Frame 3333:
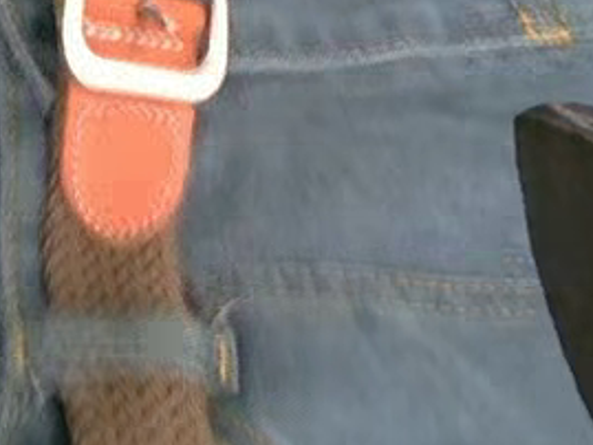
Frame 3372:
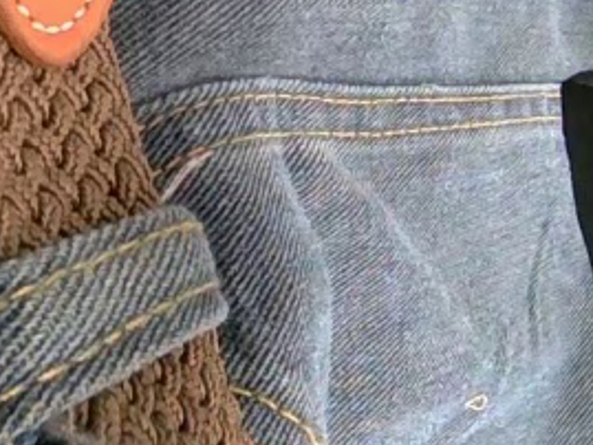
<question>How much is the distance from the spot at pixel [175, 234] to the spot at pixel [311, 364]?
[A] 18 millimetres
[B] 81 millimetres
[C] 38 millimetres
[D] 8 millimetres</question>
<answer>[C]</answer>
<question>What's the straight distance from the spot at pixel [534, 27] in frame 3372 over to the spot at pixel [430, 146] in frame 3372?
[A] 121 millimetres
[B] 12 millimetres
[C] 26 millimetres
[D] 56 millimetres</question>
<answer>[D]</answer>
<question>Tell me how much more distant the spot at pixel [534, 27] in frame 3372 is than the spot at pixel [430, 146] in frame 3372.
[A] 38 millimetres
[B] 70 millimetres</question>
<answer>[A]</answer>
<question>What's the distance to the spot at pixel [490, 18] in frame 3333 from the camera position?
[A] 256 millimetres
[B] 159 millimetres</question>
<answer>[A]</answer>
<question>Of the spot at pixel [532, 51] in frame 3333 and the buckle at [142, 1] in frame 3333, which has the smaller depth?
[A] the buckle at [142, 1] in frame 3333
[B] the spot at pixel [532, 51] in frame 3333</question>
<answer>[A]</answer>
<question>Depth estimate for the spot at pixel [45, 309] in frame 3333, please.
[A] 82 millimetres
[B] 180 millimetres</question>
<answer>[B]</answer>
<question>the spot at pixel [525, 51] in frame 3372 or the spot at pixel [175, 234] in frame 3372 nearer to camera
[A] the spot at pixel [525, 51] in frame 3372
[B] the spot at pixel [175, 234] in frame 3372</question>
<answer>[B]</answer>
